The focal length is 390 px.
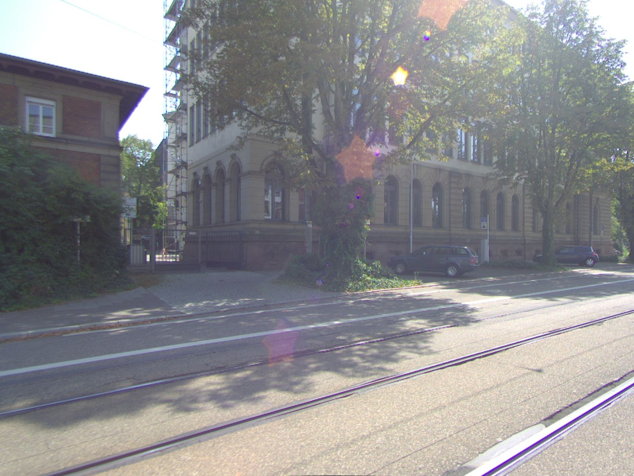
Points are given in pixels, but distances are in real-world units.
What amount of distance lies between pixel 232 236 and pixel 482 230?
63.2 ft

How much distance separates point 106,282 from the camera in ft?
39.2

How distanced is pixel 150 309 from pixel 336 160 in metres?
7.23

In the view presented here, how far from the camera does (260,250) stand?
19.3m

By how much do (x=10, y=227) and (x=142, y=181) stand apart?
180 ft

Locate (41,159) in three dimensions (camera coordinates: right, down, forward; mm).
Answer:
(-7313, -2006, 10766)

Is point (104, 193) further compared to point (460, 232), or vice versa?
point (460, 232)

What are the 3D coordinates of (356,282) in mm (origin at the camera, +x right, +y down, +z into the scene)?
(1351, 1457, 13293)

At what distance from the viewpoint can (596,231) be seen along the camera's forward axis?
41100mm

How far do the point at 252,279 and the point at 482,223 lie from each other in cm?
1703

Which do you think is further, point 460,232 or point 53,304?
point 460,232

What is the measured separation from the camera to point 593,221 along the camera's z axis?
4093cm

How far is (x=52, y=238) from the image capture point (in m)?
10.6

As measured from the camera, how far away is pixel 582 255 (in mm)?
26697

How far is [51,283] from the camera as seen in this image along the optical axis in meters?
10.2

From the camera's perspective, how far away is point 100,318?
8264 mm

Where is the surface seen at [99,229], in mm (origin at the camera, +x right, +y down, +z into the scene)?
(-7113, -268, 13193)

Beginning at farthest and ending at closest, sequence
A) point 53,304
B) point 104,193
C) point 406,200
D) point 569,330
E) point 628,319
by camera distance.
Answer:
point 406,200
point 104,193
point 53,304
point 628,319
point 569,330

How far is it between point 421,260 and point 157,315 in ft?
43.0

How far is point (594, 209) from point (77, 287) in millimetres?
47548

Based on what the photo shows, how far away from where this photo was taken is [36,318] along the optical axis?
27.1 feet

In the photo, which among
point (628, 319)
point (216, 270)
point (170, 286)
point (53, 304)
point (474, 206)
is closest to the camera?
point (628, 319)
